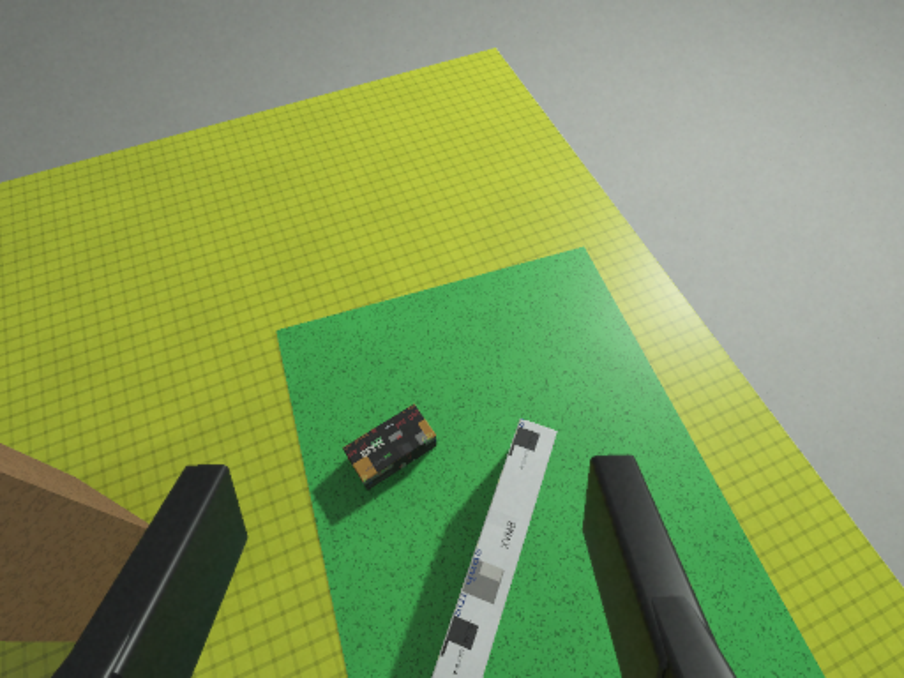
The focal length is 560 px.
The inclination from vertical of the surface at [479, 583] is 90°.
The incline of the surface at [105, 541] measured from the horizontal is 90°.
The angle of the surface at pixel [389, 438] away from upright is 90°.
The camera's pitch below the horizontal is 61°.
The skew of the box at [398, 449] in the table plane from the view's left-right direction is 34°.
